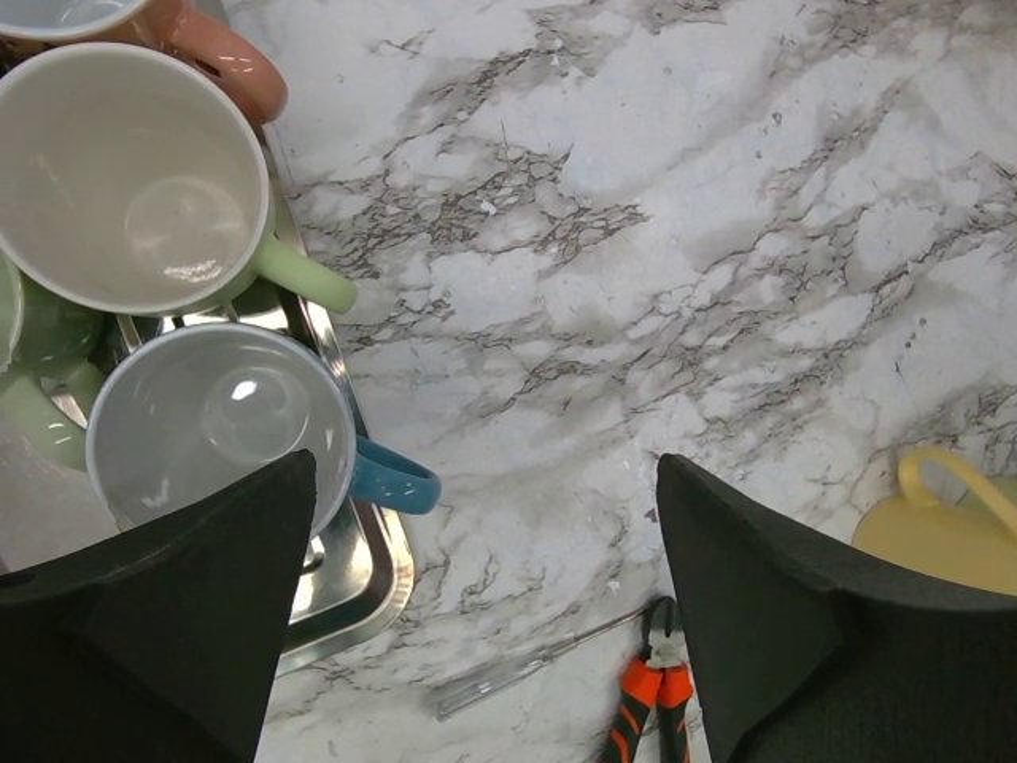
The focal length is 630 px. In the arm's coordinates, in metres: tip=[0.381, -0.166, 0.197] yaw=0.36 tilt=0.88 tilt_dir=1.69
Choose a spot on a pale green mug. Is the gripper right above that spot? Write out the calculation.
Pale green mug: pixel (48, 333)
Spot straight below the gripper: (405, 415)
Offset right in the picture ≈ -0.132 m
Offset up in the picture ≈ 0.037 m
Picture right, in the arm's axes = (cos(yaw), sin(yaw)) = (cos(0.36), sin(0.36)) = (0.936, 0.352)
Picture up, in the arm's axes = (-sin(yaw), cos(yaw)) = (-0.352, 0.936)
Move = offset right × picture right + offset up × picture up = -0.132 × (0.936, 0.352) + 0.037 × (-0.352, 0.936) = (-0.137, -0.012) m
Target = tip + move = (0.381, -0.166) + (-0.137, -0.012) = (0.244, -0.178) m
Length of the move = √((-0.137)² + (-0.012)²) = 0.138 m
Lined up (within 0.02 m)? 0.138 ≥ 0.02, so no
